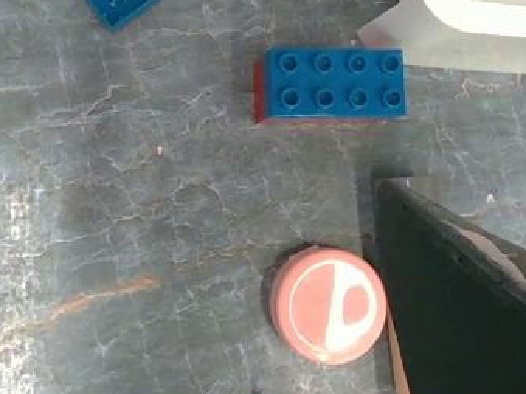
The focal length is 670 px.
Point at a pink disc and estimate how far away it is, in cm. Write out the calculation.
Pixel: (328, 304)
Opposite edges: (328, 247), (328, 365)
Apparent size = 365 - 247 = 118 px
True size: about 5.5 cm
Distance = focal length * true size / apparent size = 670 * 5.5 / 118 = 31.2 cm
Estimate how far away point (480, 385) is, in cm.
9.7
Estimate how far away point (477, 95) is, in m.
0.35
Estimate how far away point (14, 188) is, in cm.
32.6
